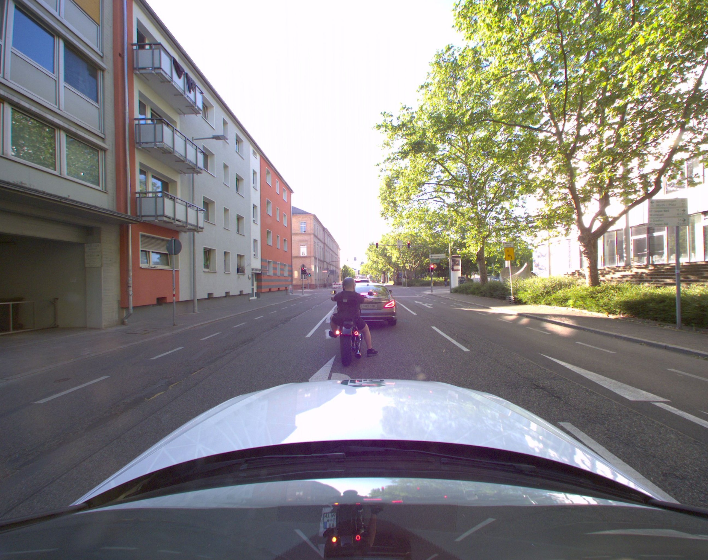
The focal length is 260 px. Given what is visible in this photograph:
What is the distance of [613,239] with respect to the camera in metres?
26.4

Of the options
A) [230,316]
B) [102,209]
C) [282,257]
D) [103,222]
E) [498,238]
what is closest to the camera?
[102,209]

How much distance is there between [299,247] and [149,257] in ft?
125

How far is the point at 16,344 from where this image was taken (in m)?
6.68

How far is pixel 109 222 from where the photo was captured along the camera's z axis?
29.5 ft

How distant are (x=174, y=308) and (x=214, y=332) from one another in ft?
17.3

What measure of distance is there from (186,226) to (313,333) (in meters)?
7.74

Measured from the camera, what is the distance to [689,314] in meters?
7.14

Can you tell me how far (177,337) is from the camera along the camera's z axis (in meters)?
8.02

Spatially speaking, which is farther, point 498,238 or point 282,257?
point 282,257

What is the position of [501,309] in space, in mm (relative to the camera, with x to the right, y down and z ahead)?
(7003, 1516, 12968)

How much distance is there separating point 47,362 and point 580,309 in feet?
53.5

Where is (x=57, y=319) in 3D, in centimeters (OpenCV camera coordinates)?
(-1026, 138, 901)

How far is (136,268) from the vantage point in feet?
32.7

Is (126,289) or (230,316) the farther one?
(230,316)

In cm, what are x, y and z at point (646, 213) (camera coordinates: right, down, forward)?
(779, -172, 717)

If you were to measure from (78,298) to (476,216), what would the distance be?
66.3ft

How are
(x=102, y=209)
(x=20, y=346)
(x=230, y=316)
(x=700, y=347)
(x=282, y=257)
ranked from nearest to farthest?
(x=700, y=347)
(x=20, y=346)
(x=102, y=209)
(x=230, y=316)
(x=282, y=257)

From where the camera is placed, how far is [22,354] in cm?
600

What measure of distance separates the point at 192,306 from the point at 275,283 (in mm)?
12267

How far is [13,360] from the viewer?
18.3 ft

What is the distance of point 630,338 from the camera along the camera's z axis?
6708 millimetres

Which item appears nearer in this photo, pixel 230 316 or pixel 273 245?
pixel 230 316
